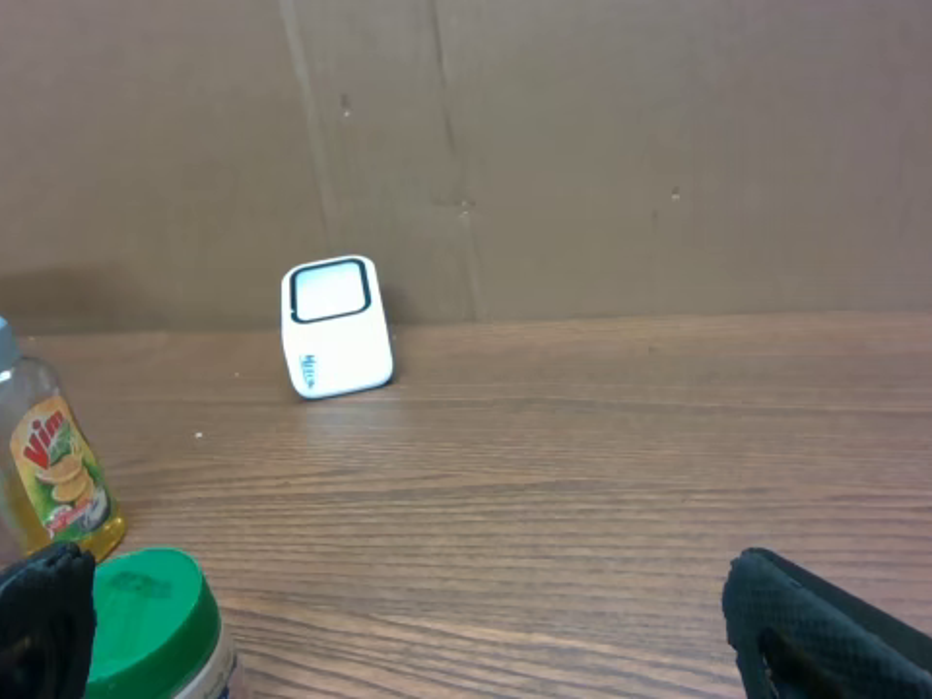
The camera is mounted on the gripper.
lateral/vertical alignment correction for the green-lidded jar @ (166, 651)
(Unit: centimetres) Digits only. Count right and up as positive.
-9, -12
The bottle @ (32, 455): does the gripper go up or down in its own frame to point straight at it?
down
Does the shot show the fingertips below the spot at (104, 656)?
no
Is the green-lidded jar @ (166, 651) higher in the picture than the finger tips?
no
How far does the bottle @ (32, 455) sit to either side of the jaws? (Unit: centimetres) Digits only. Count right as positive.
-23
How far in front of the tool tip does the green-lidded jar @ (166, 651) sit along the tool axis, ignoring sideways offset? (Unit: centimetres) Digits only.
9
